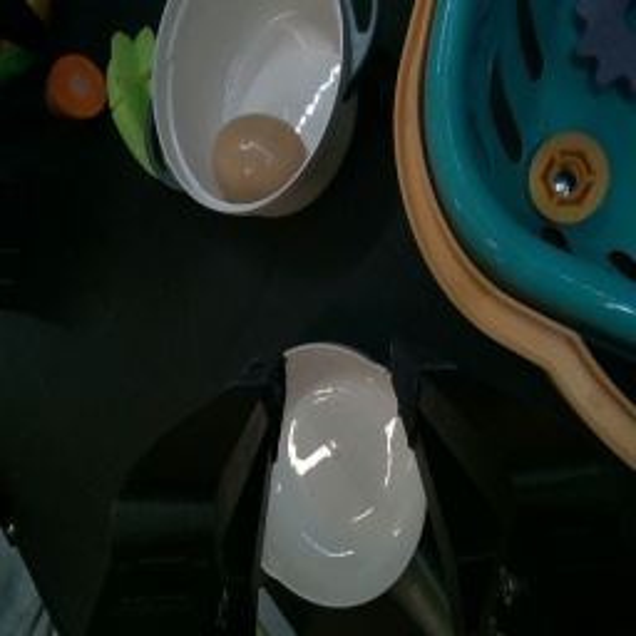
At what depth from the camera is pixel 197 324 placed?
11.64 inches

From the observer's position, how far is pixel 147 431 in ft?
1.03

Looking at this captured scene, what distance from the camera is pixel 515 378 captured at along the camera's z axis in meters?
0.22

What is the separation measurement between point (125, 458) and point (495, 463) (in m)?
0.32

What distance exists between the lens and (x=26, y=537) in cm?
37.1

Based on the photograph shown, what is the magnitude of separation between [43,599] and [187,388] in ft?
0.75

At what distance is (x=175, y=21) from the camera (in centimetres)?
23.3

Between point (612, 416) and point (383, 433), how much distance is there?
144 millimetres

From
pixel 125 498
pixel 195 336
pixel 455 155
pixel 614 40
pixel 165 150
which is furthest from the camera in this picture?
pixel 195 336

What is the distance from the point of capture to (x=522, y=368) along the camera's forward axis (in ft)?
0.70

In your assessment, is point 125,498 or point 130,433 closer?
point 125,498

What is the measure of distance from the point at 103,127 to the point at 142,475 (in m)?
0.33

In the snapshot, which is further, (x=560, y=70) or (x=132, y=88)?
(x=132, y=88)

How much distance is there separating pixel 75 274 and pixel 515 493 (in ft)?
1.24

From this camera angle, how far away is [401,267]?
9.42 inches

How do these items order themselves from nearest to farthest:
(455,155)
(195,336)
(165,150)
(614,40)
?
(455,155) → (614,40) → (165,150) → (195,336)

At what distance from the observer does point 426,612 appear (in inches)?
9.10

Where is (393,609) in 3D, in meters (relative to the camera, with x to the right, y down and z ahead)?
(0.045, 0.136, 0.239)

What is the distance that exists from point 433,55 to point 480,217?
36 mm

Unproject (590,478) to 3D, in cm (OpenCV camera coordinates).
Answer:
(5.0, 2.2, 7.1)

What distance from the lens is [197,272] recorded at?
296mm

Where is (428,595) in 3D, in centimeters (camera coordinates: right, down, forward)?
(6.5, 12.5, 23.0)

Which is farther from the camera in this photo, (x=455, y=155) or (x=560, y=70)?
(x=560, y=70)
